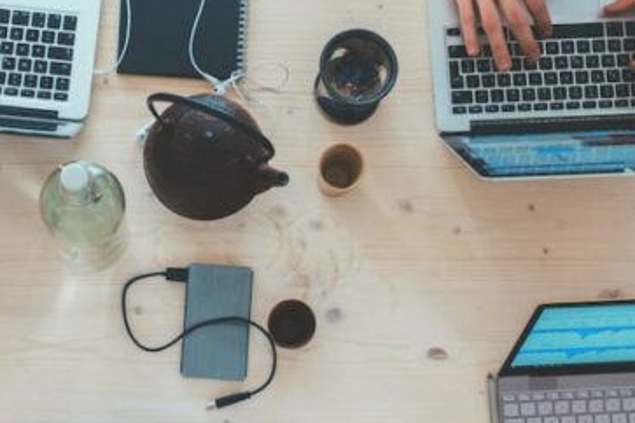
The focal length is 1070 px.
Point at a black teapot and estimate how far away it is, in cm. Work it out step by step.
Position in the image: (207, 156)
Opposite edges: (149, 107), (265, 191)
Apparent size = √((265 - 149)² + (191 - 107)²) = 143 px
True size ≈ 13.3 cm
Distance = focal length × true size / apparent size = 1070 × 13.3 / 143 = 99.5 cm
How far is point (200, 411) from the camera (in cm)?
111.0
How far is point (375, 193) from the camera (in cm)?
114.9
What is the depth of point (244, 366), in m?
1.11
